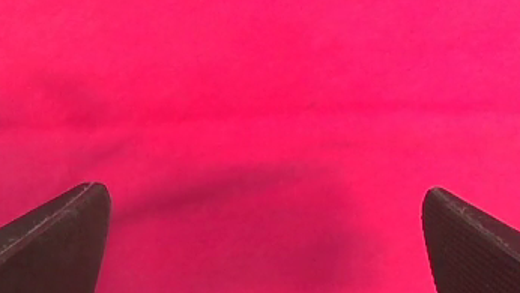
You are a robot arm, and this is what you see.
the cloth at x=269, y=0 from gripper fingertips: 2.6 in
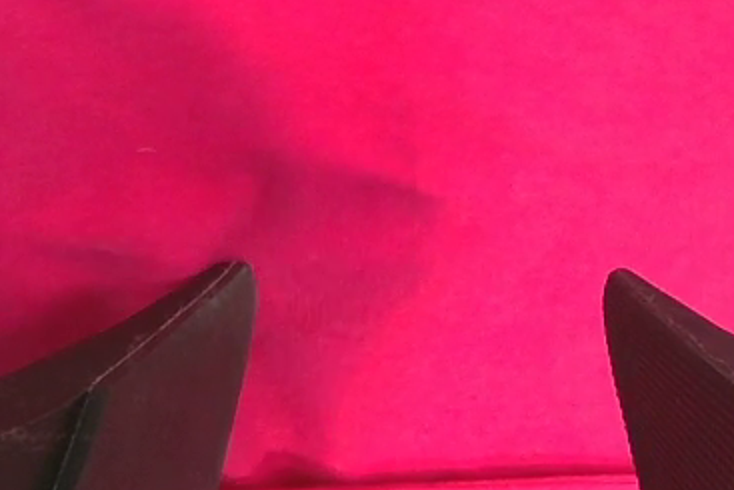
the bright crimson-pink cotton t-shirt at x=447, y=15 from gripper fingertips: 2.1 in
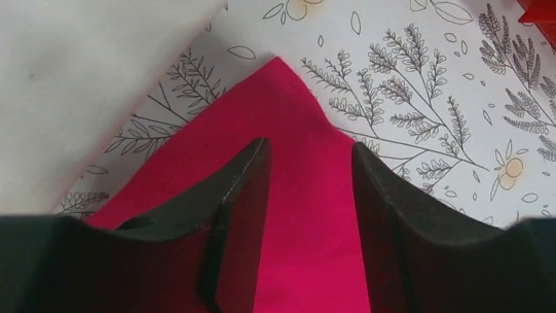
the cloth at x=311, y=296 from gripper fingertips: 3.3 in
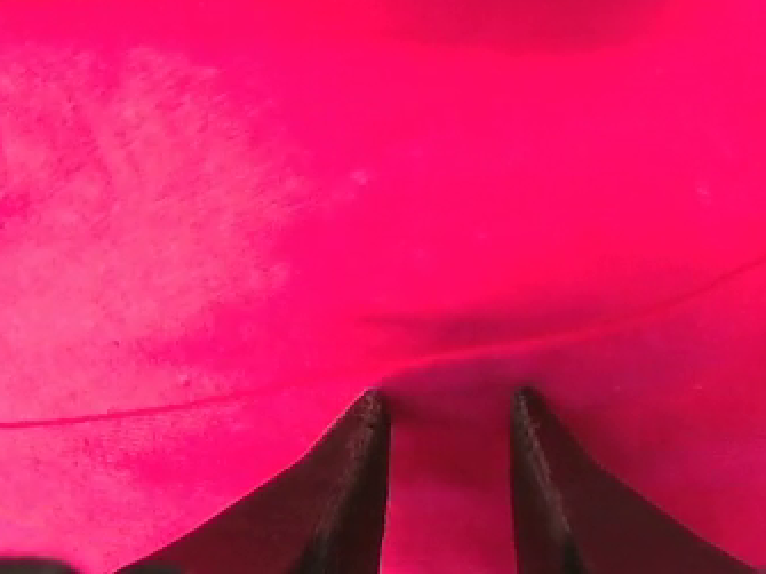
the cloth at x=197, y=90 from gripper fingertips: 2.5 in
